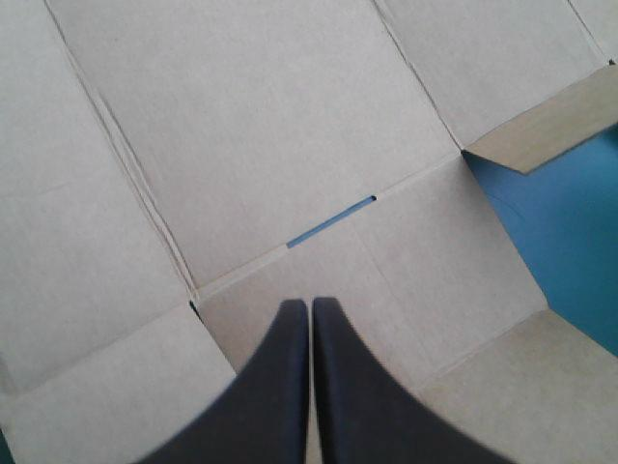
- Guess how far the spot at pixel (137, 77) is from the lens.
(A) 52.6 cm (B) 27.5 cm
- B
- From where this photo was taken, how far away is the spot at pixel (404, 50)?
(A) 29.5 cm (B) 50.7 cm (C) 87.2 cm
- A
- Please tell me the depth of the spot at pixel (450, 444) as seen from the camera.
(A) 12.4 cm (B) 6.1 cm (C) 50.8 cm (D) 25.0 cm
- B
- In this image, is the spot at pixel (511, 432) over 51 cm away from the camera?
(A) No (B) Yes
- A
